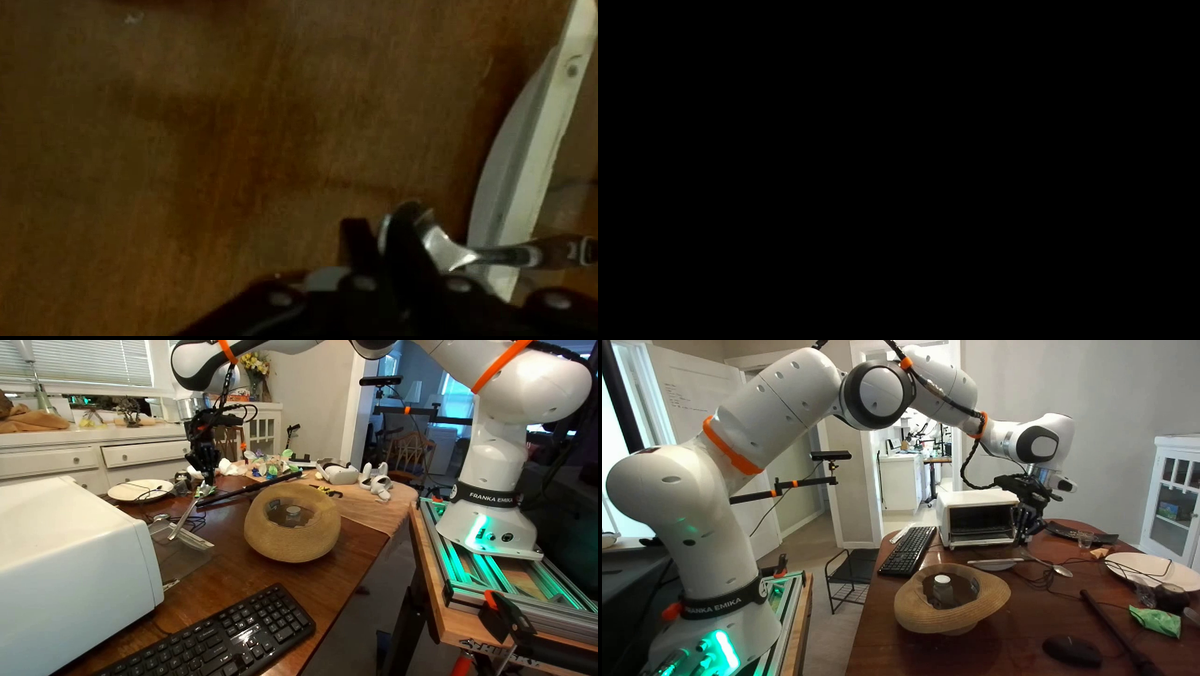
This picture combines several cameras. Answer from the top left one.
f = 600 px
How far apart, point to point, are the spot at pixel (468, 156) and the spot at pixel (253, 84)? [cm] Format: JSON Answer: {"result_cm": 12.7}
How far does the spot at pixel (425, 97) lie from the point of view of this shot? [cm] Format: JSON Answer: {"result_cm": 33.2}
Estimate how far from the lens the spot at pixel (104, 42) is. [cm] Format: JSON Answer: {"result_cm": 30.3}
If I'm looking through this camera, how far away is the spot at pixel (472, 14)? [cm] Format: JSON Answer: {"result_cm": 33.2}
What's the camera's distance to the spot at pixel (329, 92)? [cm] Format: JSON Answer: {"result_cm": 32.3}
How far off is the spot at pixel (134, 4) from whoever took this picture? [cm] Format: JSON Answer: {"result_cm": 30.4}
